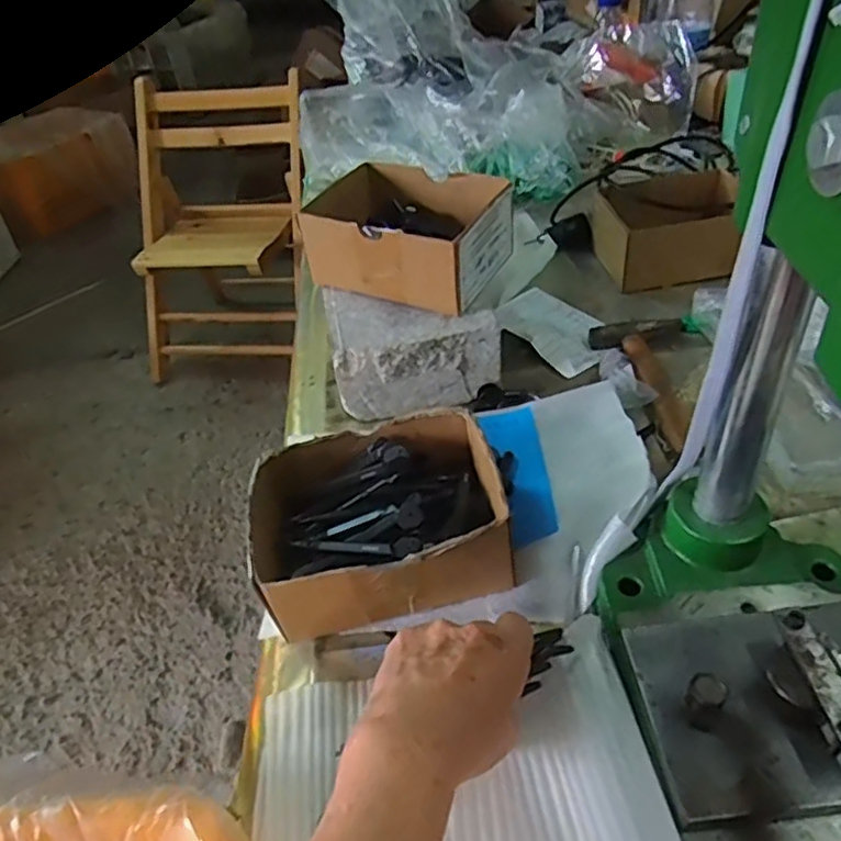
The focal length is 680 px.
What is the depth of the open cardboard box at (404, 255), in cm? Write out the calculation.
Edges: (298, 224), (512, 249)
True span ~ 19.7 cm
Span in pixels = sqrt((512 - 298)**2 + (249 - 224)**2) = 215 px
Depth = focal length * true span / span in pixels = 680 * 19.7 / 215 = 62.3 cm
